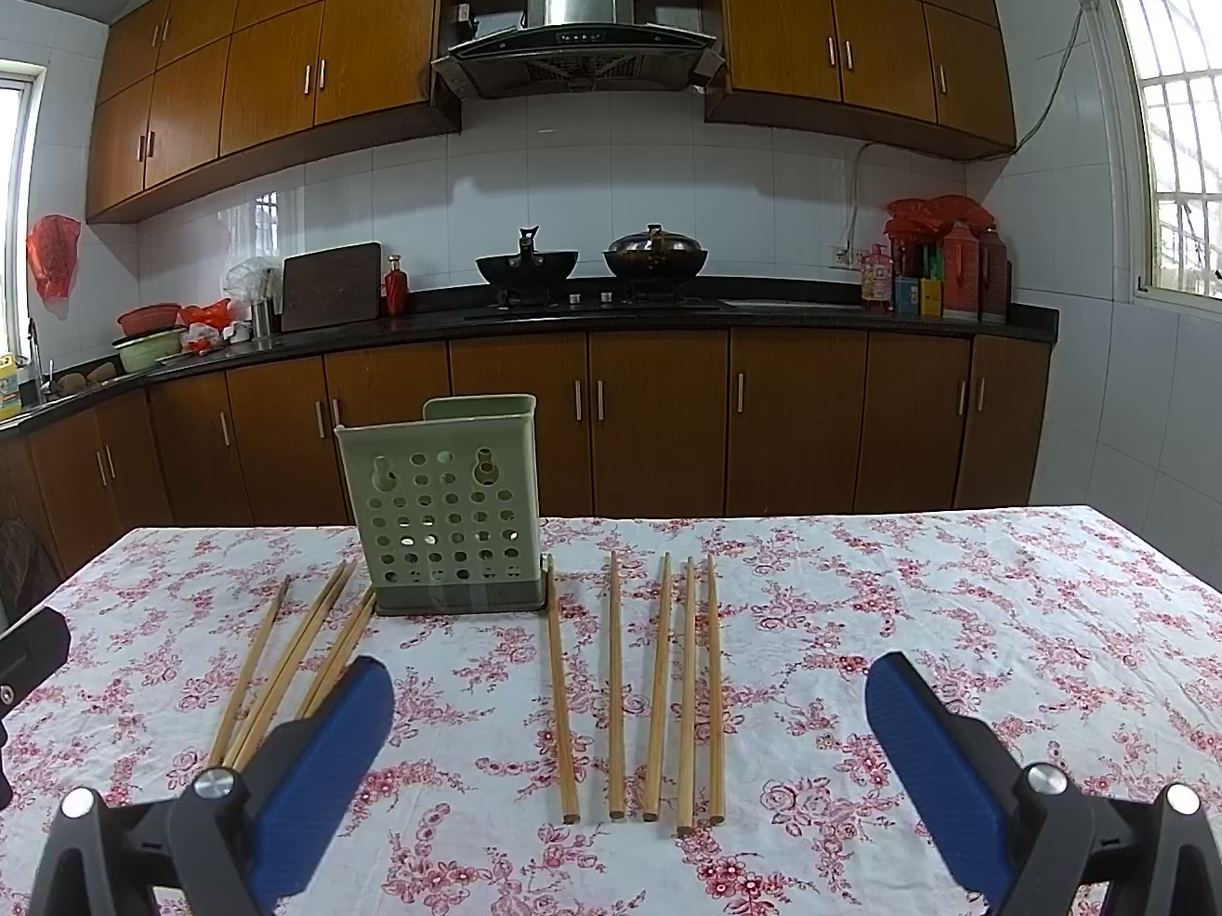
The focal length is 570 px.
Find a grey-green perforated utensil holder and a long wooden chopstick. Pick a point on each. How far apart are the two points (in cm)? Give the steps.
Grey-green perforated utensil holder: pixel (445, 487), depth ~ 35.8 cm
Long wooden chopstick: pixel (662, 629), depth ~ 37.2 cm
Gap in the image plane ~ 16.9 cm
Depth gap = 37.2 - 35.8 = 1.4 cm
Distance = sqrt(gap in the image plane**2 + depth gap**2) = sqrt(16.9**2 + 1.4**2) = 17.0 cm
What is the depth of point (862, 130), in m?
1.630
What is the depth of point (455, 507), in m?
0.365
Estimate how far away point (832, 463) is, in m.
1.623
